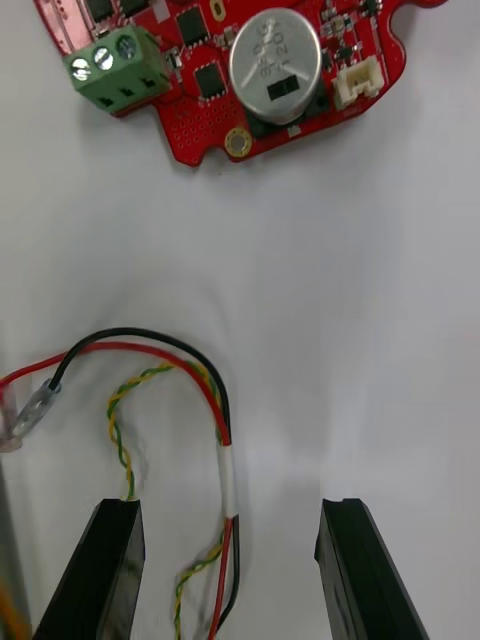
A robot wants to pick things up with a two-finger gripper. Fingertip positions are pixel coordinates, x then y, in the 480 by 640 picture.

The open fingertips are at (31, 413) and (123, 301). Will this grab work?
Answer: No

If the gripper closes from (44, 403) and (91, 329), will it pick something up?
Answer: No

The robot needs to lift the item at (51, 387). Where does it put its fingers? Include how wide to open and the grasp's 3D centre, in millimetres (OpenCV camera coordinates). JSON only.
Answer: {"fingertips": [[34, 324], [114, 390]], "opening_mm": 27, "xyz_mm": [-42, 10, 107]}

